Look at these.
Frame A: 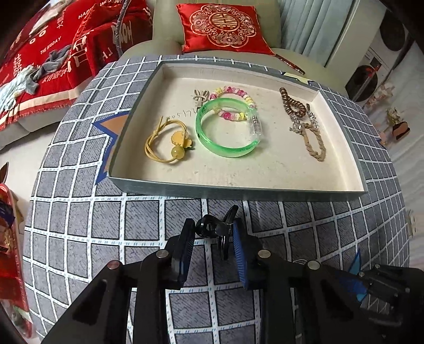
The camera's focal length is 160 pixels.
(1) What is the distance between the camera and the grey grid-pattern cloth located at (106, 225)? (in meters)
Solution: 0.129 m
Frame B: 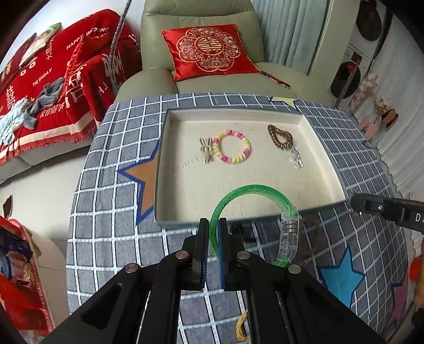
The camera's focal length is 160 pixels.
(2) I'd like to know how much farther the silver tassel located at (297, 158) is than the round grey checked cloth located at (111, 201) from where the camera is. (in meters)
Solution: 0.057 m
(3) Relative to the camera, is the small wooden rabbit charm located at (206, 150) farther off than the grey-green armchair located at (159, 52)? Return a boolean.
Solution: False
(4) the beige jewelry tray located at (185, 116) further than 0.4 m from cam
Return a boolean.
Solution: False
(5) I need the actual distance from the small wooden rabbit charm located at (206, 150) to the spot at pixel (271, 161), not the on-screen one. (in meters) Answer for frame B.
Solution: 0.112 m
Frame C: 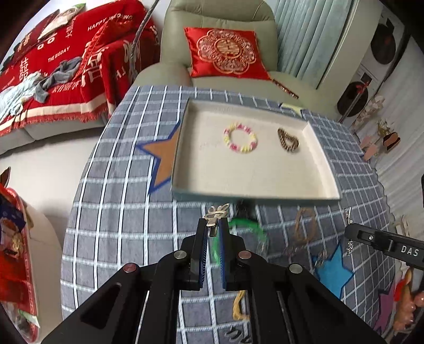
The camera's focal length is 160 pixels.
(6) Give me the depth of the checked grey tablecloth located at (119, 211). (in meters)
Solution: 0.202 m
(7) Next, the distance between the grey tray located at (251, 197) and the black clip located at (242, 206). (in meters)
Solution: 0.020 m
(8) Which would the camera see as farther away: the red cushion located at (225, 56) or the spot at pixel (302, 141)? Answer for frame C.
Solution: The red cushion located at (225, 56)
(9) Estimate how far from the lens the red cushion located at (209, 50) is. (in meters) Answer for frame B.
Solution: 0.590 m
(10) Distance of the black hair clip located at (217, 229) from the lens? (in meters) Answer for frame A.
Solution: 0.115 m
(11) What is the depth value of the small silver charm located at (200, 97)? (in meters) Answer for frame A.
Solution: 0.203 m
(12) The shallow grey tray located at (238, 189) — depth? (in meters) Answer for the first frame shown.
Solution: 0.125 m
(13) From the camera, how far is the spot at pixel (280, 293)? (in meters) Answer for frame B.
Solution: 0.060 m
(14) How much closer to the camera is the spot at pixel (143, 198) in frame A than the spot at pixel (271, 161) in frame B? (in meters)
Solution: 0.118 m
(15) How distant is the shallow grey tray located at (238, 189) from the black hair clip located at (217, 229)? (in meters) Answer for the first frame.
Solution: 0.034 m
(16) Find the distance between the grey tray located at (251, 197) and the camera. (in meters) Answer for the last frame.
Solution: 0.207 m
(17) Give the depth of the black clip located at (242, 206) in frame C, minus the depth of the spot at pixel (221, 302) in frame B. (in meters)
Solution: 0.060 m
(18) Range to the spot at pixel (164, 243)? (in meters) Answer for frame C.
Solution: 0.192 m
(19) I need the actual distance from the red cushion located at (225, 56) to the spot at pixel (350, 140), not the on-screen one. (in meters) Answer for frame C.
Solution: 0.671 m
